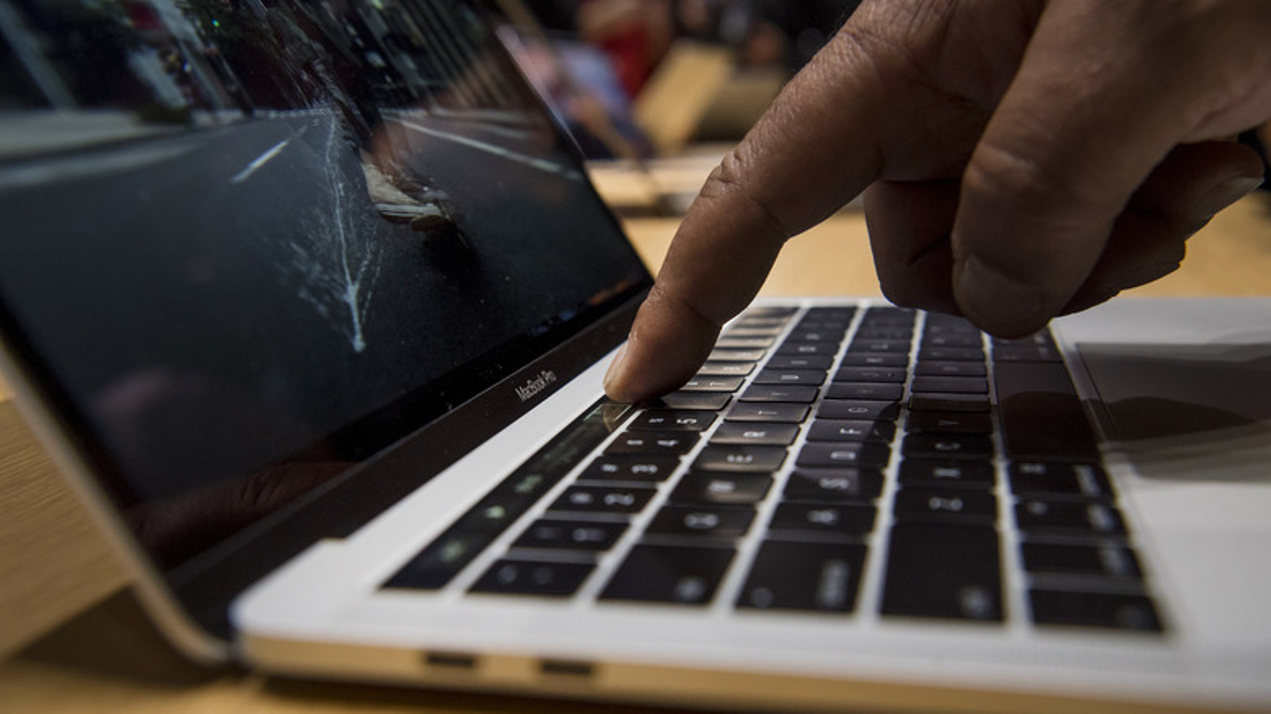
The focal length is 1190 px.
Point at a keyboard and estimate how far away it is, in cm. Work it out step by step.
Position in the image: (820, 489)
Edges: (390, 581), (1107, 476)
Size in pixels = sqrt((1107 - 390)**2 + (581 - 476)**2) = 725 px
True size ~ 11.8 cm
Distance from the camera = focal length * true size / size in pixels = 1190 * 11.8 / 725 = 19.4 cm
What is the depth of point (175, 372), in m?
0.190
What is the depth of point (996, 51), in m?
0.238
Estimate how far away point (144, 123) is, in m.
0.205
